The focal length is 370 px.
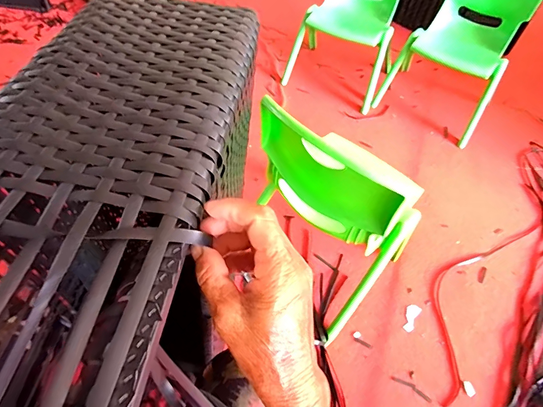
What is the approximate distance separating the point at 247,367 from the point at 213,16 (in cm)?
34.4

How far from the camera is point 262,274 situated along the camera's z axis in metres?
0.214

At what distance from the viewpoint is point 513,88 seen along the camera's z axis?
5.287 ft

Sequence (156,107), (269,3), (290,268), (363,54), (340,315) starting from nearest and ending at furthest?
(290,268) → (156,107) → (340,315) → (363,54) → (269,3)

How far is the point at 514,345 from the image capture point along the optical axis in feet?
3.002

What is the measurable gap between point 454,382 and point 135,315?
2.888ft

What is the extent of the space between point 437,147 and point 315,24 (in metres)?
0.618

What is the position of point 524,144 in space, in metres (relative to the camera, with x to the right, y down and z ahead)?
(0.913, -0.216, 1.381)

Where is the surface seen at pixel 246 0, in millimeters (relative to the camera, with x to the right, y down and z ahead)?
(-146, -1136, 1992)

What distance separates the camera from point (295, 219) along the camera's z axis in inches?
42.36

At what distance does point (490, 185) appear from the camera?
1234 millimetres

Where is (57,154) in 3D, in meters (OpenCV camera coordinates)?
(-0.148, -0.034, 0.242)

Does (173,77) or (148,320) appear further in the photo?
(173,77)

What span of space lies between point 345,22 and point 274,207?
773mm

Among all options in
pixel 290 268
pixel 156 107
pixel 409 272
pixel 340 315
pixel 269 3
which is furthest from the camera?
pixel 269 3

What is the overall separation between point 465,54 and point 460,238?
63.5 centimetres

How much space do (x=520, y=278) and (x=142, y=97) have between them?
110.2 centimetres

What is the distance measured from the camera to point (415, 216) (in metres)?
0.798

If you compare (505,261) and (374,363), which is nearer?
(374,363)

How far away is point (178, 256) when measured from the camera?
0.216m

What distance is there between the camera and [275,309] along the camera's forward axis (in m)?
0.211

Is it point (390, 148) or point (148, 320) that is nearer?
point (148, 320)

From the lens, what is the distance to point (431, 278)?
100.6 centimetres
